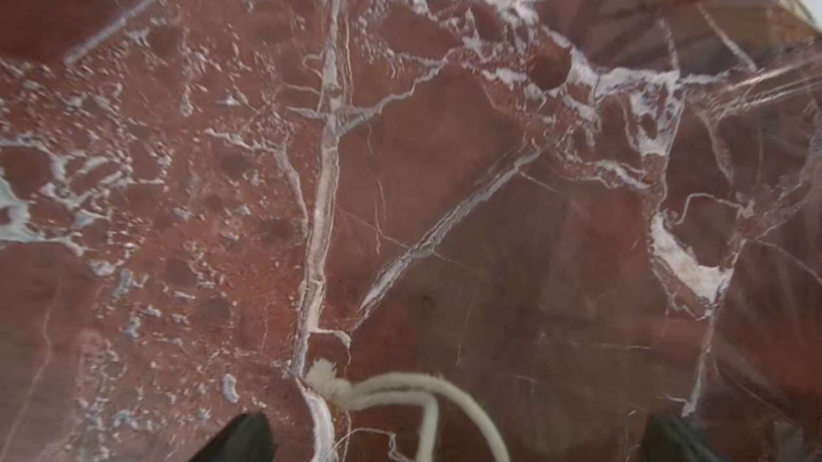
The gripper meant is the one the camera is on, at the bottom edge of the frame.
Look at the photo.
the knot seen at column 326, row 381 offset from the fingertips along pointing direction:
6 centimetres.
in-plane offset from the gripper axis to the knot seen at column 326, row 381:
Left 5 centimetres; down 6 centimetres.
